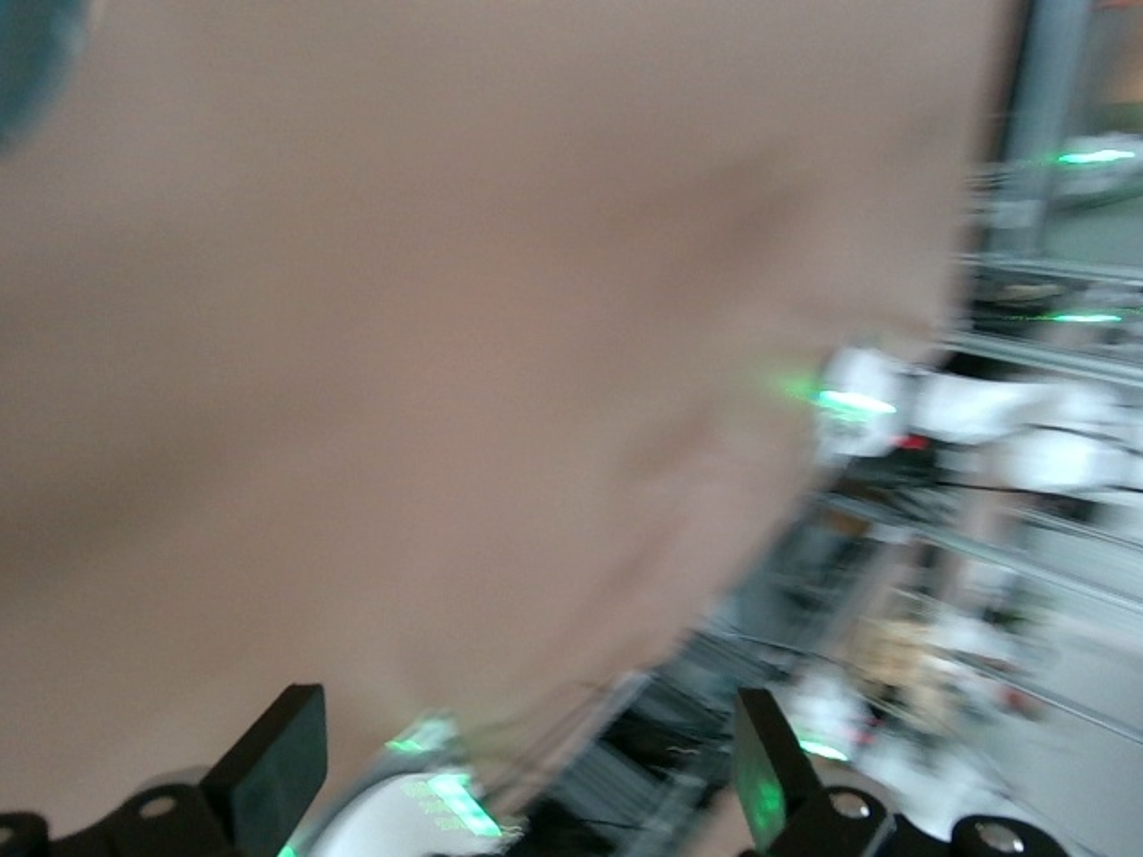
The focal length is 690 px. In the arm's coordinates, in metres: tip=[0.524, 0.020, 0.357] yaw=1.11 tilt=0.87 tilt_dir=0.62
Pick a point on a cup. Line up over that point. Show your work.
Cup: at (33, 61)
Going straight down, the gripper lands at: (102, 364)
Gap right in the picture: about 0.014 m (measured in the arm's xy plane; from this camera angle, the point appears left of the landing spot)
Gap up in the picture: about 0.150 m
Picture right, in the arm's axes = (cos(yaw), sin(yaw)) = (cos(1.11), sin(1.11)) = (0.445, 0.896)
Picture up, in the arm's axes = (-sin(yaw), cos(yaw)) = (-0.896, 0.445)
Move = gap right * picture right + gap up * picture up = 0.014 * (0.445, 0.896) + 0.150 * (-0.896, 0.445) = (-0.128, 0.079) m
New position = tip + move = (0.524, 0.020) + (-0.128, 0.079) = (0.396, 0.099) m
Length of the move = sqrt((-0.128)^2 + 0.079^2) = 0.150 m
Lined up to begin with (within 0.02 m)? 0.150 >= 0.02, so no
